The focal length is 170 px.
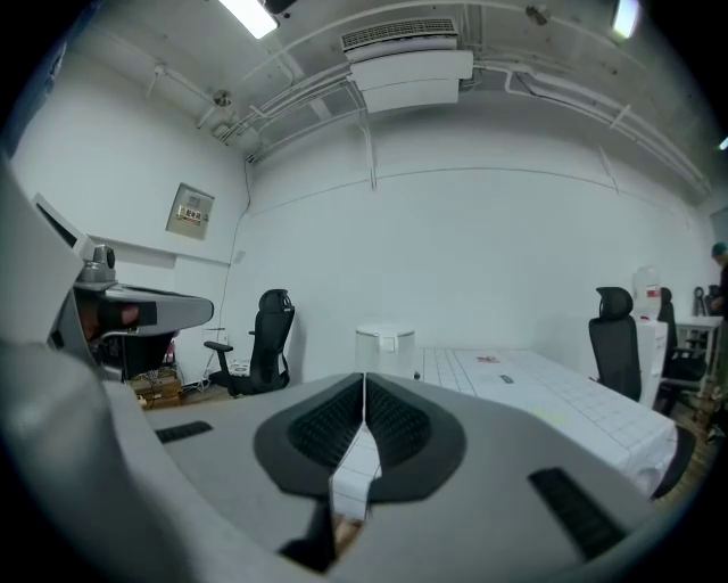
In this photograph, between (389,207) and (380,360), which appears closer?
(380,360)

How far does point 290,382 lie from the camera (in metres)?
1.422

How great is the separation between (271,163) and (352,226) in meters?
1.575

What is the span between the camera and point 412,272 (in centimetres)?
113.4

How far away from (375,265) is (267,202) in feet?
4.946

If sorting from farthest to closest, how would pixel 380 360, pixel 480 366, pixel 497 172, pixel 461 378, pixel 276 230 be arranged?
pixel 276 230 > pixel 497 172 > pixel 480 366 > pixel 461 378 > pixel 380 360

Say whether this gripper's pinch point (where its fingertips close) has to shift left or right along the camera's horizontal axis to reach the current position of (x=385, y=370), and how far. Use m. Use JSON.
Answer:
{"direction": "right", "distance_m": 0.042}

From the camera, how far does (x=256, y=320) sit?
914mm

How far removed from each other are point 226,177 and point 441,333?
270.3cm

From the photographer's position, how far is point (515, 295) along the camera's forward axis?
896 millimetres

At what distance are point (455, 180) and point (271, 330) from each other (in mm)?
1704

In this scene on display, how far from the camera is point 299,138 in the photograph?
5.042 ft

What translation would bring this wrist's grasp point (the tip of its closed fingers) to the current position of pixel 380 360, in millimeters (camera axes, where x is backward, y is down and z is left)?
(-163, 63, -35)

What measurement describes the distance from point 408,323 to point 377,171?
124.5 cm

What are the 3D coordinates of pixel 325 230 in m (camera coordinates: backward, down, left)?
(-1.384, -0.501, 0.318)

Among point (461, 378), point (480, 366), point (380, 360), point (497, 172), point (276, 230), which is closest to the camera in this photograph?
point (380, 360)

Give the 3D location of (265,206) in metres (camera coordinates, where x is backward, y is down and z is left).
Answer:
(-1.681, -0.947, 1.114)

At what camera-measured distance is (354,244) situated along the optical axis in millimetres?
1288

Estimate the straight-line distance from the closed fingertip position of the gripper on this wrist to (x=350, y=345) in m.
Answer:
1.202

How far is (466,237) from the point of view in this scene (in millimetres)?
1022

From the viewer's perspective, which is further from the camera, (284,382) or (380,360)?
(284,382)

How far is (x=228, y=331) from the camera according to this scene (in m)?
1.623

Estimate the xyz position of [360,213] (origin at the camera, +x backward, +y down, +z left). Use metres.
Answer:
(-1.290, -0.607, 0.028)

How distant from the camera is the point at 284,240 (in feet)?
5.029

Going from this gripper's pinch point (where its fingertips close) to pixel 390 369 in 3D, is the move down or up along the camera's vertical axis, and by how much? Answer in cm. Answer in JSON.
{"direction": "down", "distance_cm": 7.8}

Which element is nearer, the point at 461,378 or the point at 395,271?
the point at 461,378

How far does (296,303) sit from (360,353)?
4.085ft
